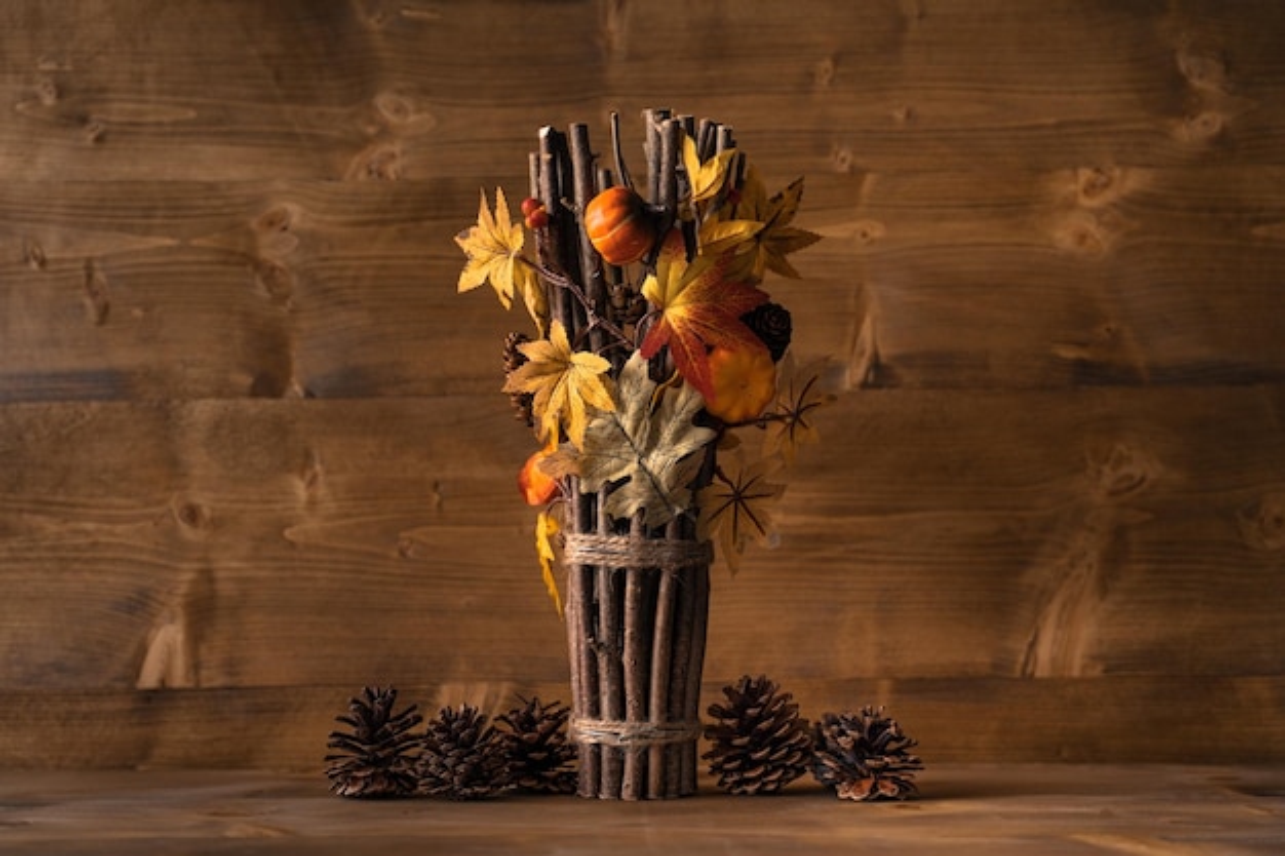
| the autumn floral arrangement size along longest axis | 12.6 inches |
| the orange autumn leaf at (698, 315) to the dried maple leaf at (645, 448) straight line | 2.7 inches |
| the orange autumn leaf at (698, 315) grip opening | 2.5 inches |
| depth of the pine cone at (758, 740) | 47.7 inches |
